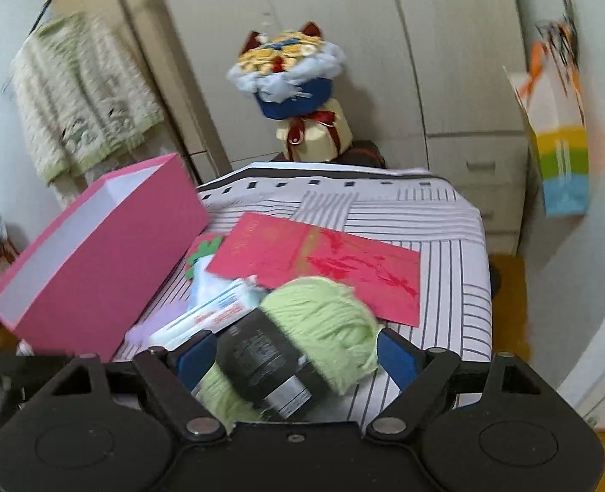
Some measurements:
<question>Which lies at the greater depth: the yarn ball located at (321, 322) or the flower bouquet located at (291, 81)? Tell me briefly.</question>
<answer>The flower bouquet, I'd say.</answer>
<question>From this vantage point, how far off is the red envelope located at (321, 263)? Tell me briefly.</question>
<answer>Its depth is about 10.3 inches.</answer>
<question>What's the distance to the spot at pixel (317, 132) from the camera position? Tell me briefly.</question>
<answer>I'd estimate 29.9 inches.</answer>
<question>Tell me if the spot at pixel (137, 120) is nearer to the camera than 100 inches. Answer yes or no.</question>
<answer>yes</answer>
